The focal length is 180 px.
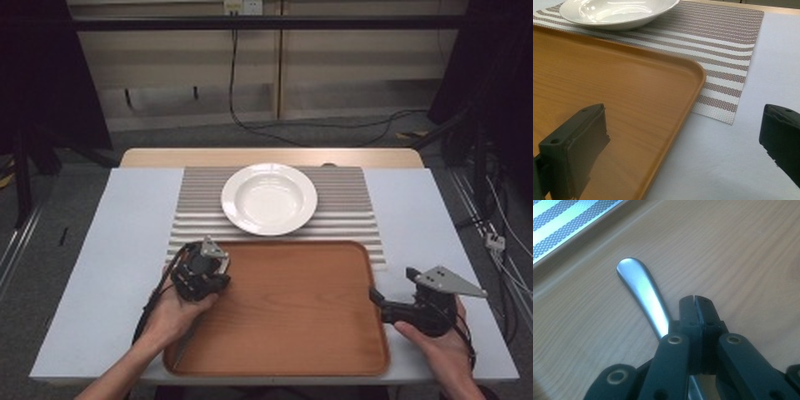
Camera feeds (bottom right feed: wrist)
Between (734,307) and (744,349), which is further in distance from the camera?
(734,307)

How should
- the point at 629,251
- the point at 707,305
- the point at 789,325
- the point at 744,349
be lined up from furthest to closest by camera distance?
1. the point at 629,251
2. the point at 789,325
3. the point at 707,305
4. the point at 744,349

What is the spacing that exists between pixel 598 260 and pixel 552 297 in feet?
0.13

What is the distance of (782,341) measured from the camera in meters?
0.11

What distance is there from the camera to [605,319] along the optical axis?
0.381 feet

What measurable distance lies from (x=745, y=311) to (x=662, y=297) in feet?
0.17

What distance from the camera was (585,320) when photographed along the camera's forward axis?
0.12 metres

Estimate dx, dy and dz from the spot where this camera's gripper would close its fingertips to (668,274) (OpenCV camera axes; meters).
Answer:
(-0.014, -0.025, 0.011)

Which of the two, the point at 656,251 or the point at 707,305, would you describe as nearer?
the point at 707,305

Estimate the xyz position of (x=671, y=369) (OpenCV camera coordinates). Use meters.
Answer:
(0.002, 0.021, 0.055)

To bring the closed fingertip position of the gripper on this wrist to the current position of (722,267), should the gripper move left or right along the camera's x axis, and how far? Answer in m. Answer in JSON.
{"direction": "right", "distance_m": 0.022}

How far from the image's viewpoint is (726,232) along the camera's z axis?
0.13m

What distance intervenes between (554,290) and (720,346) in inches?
4.41

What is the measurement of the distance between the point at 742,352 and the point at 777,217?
0.12 metres

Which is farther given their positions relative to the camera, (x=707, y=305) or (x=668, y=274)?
(x=668, y=274)

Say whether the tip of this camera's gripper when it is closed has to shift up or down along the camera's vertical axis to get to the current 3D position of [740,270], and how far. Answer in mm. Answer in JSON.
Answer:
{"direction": "up", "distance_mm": 28}

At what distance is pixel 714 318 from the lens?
80 millimetres

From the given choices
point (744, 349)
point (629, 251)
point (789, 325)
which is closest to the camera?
point (744, 349)

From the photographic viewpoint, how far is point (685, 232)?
0.13 metres

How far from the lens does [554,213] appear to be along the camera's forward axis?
149 mm

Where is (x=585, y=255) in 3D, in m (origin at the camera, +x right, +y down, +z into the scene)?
(-0.057, -0.031, 0.130)

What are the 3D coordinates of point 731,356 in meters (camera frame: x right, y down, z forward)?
(0.022, 0.019, 0.060)

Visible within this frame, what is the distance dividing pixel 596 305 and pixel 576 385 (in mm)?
48

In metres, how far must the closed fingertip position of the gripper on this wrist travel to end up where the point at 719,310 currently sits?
0.02

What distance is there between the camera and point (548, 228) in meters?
0.14

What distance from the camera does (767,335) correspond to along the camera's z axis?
10.8cm

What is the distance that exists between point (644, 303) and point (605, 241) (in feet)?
0.20
